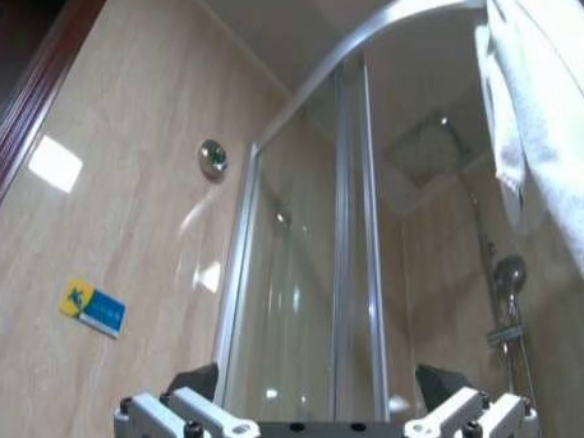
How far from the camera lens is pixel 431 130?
163.6 cm

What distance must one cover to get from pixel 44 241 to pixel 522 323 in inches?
54.15

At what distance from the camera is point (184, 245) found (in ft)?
3.523

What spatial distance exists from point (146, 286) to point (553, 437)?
119.1 cm

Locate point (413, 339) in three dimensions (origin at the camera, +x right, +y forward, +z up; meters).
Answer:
(0.491, 1.657, -0.363)

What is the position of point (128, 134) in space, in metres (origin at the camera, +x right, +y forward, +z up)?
(-0.419, 1.075, 0.162)

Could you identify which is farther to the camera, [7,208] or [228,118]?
[228,118]

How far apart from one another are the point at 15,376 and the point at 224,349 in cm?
43.2

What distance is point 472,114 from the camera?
160.9 centimetres

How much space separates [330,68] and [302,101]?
11.5 cm

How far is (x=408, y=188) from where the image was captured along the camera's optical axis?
1843mm

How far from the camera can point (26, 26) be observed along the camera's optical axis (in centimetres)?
108.2

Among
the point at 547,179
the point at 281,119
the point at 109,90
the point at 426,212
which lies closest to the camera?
the point at 547,179

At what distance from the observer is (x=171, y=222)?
107.0cm

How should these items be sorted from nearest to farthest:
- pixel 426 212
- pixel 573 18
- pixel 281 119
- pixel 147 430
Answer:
1. pixel 147 430
2. pixel 573 18
3. pixel 281 119
4. pixel 426 212

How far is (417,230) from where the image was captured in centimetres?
186.2

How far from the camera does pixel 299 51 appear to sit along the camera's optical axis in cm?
153.7

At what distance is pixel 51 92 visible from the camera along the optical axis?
3.163 feet

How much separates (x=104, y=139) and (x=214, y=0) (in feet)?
2.063

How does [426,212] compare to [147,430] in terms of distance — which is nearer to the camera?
[147,430]

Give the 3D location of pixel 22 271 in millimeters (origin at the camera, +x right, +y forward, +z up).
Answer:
(-520, 802, -76)

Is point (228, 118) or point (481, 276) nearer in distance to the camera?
point (228, 118)

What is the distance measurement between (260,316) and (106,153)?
0.482 m
